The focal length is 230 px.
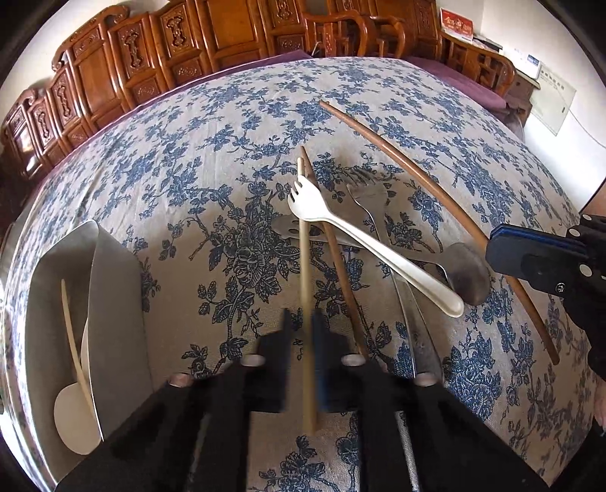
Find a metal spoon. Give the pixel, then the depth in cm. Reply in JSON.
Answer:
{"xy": [468, 275], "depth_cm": 12.4}

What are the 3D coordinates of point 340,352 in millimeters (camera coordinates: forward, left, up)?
(85, -15, -37)

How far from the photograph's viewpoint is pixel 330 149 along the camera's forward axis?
0.655 feet

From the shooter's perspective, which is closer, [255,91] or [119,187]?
[119,187]

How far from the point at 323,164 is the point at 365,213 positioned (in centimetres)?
6.1

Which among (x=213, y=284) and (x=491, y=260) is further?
(x=213, y=284)

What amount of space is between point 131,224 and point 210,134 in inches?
5.50

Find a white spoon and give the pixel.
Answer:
(74, 416)

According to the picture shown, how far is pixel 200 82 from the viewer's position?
0.67 metres

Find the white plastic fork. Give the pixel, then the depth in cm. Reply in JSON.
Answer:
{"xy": [386, 254], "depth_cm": 13.1}

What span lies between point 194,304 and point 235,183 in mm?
106

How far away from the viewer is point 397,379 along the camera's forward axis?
67 millimetres

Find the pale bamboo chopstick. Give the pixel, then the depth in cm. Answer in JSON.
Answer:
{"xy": [305, 287], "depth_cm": 13.5}

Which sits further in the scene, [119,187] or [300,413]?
[119,187]

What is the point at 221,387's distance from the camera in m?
0.06

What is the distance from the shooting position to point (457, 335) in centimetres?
11.6

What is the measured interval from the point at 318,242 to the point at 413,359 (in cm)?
9.5

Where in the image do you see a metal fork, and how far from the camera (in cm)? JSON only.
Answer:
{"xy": [374, 196], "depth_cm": 16.9}

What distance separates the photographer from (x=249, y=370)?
0.07 metres

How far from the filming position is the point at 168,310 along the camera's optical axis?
13.7 cm

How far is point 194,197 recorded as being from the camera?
0.603 feet

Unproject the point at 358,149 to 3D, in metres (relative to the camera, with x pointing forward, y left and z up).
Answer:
(0.198, -0.053, 0.102)
